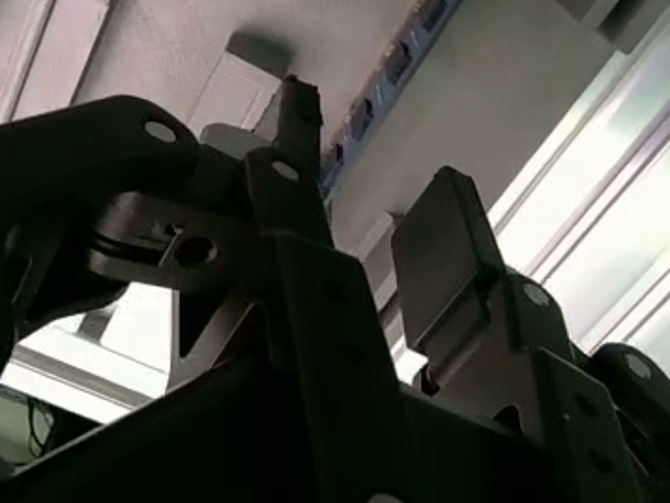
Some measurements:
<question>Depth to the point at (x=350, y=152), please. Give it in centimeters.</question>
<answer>Around 19.7 centimeters.</answer>
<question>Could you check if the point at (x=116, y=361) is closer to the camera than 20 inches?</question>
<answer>Yes.</answer>
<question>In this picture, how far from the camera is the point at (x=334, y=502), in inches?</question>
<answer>Around 2.5 inches.</answer>
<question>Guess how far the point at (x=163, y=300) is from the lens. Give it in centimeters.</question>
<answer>Around 25.1 centimeters.</answer>
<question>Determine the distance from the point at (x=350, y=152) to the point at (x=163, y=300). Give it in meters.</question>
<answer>Around 0.093 meters.</answer>
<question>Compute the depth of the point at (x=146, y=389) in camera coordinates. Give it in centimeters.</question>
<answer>Around 27.5 centimeters.</answer>
